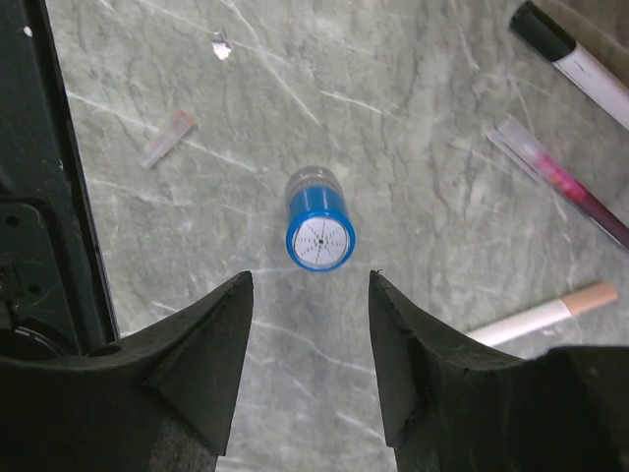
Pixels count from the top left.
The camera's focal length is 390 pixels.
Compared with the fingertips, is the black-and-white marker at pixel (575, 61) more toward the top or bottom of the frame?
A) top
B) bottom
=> A)
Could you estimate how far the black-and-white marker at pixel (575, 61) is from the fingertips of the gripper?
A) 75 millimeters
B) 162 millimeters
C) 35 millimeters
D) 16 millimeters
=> B)
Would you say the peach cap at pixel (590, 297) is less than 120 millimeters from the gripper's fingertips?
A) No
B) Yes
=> A)
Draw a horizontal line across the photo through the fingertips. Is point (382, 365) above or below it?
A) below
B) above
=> A)
